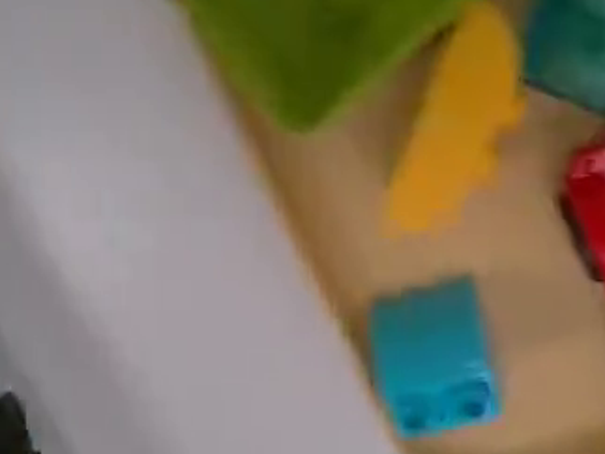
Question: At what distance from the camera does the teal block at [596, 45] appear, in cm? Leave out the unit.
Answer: 17.8

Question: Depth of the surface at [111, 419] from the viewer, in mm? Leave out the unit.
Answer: 278

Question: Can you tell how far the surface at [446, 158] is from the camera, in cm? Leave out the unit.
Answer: 19.4

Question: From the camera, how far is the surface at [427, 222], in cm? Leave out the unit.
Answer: 20.1

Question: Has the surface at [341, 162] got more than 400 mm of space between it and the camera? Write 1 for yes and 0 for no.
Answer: 0

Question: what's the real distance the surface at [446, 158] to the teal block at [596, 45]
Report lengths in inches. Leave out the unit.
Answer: 1.9

